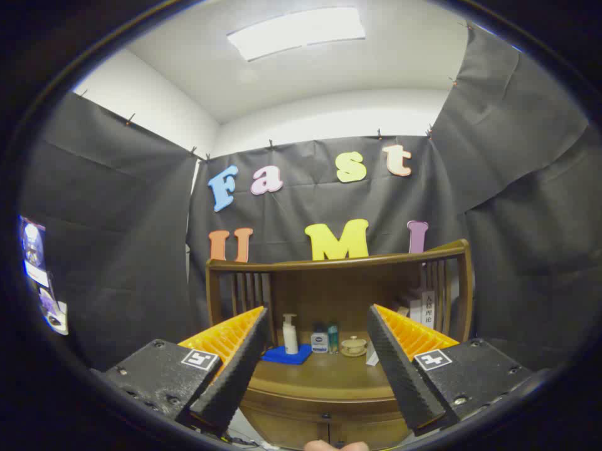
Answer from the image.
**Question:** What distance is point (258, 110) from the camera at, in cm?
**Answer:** 228.9 cm

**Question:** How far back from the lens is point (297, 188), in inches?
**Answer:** 49.5 in

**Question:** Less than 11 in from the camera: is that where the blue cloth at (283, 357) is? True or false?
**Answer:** false

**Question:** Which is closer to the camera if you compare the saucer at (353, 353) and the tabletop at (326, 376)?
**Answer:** the tabletop

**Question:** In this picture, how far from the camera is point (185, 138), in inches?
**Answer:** 73.8 in

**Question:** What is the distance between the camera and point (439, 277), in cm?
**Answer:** 40.0 cm

